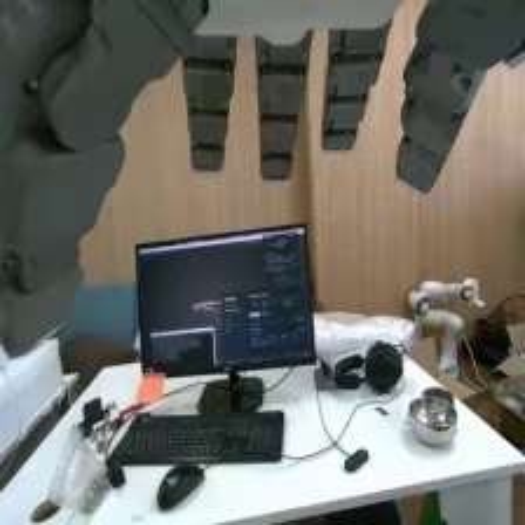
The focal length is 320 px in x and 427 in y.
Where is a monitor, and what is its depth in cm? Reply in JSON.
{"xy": [228, 303], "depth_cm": 99.6}
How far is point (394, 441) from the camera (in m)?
0.79
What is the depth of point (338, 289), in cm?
265.6
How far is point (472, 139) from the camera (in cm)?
284.2
